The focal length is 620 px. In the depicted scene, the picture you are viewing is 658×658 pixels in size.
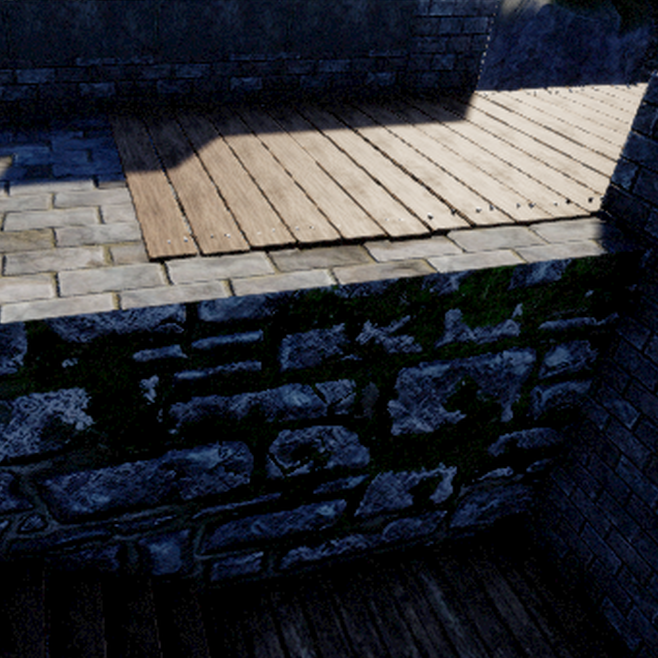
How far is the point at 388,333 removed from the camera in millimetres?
3985

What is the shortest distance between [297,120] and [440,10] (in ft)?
6.79

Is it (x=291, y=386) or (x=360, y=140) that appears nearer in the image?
(x=291, y=386)

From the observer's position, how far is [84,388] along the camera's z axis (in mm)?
3339

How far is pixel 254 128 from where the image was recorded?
560cm

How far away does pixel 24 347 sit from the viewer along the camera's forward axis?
3036 millimetres

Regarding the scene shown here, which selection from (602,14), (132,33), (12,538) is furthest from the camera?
(602,14)

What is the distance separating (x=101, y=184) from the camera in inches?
173

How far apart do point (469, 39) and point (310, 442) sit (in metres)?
4.95

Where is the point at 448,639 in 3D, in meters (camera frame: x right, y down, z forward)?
(0.83, 2.33, 5.13)

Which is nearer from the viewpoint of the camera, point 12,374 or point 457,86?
point 12,374

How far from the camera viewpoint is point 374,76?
6674mm

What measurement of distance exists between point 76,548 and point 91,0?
4.59 m

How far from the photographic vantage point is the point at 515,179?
5163 mm

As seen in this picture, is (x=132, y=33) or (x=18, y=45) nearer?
(x=18, y=45)

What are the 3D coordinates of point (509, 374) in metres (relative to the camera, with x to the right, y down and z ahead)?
(1.21, 0.29, 4.67)

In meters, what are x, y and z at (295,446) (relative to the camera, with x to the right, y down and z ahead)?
(-0.26, 0.78, 4.29)

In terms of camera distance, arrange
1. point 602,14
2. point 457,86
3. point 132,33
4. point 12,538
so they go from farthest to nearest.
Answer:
point 602,14 → point 457,86 → point 132,33 → point 12,538

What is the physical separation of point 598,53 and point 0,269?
57.4 feet

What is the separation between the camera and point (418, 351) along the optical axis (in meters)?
4.18

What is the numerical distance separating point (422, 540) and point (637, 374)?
218 cm

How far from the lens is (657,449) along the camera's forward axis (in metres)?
4.68

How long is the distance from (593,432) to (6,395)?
421 cm
